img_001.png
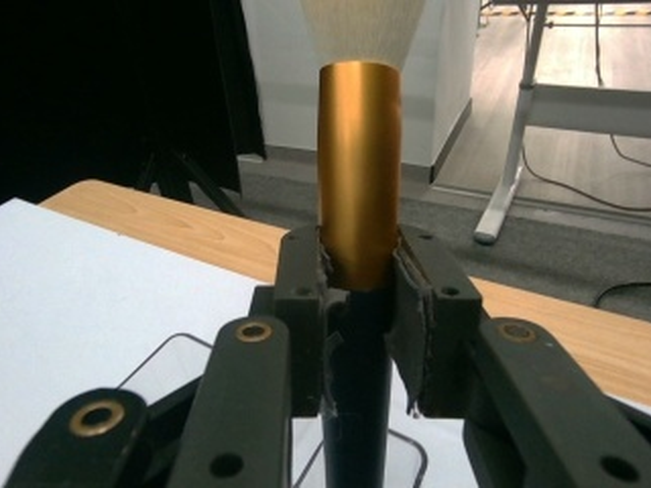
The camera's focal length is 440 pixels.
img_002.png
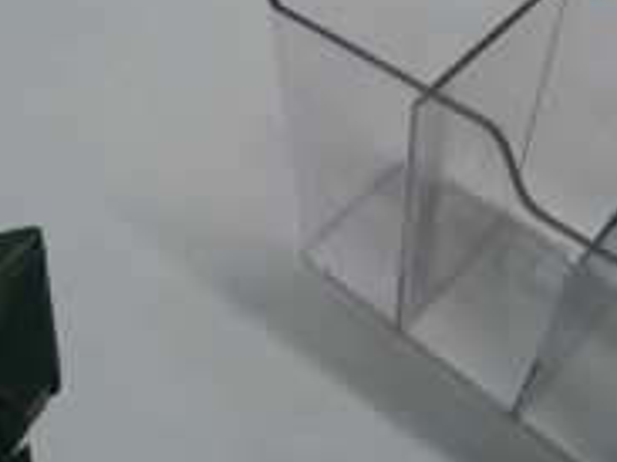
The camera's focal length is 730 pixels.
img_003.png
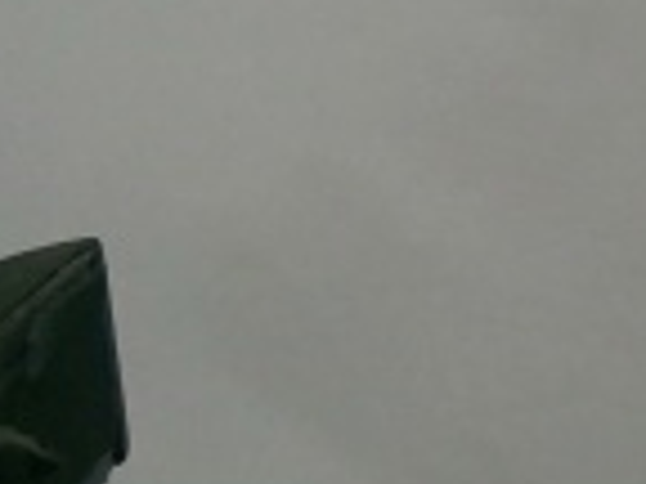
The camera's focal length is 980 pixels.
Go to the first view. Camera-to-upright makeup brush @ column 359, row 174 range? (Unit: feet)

0.3 feet.

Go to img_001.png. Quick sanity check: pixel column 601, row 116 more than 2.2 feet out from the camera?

Yes.

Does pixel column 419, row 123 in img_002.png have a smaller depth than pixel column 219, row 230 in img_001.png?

Yes.

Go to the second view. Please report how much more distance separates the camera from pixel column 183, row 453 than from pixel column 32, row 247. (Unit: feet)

0.4 feet.

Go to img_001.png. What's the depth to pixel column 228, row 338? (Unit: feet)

0.2 feet.

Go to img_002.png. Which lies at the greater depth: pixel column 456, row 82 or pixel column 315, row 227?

Pixel column 315, row 227.

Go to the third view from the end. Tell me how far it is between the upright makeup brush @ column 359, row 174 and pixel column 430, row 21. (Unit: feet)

5.5 feet.

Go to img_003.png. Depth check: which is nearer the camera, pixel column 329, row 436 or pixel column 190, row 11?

Pixel column 329, row 436.

